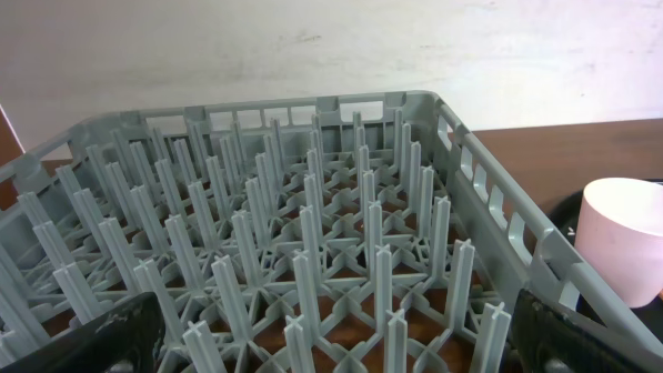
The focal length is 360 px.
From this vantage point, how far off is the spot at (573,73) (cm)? 57.0 centimetres
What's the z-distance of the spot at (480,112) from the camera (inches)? 23.8 inches
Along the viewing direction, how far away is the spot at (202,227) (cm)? 36.7 centimetres
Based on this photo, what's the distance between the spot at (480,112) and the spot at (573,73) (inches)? 6.2 inches
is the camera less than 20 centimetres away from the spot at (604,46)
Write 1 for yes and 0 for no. 0
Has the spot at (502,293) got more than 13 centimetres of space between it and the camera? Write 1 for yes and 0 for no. 1
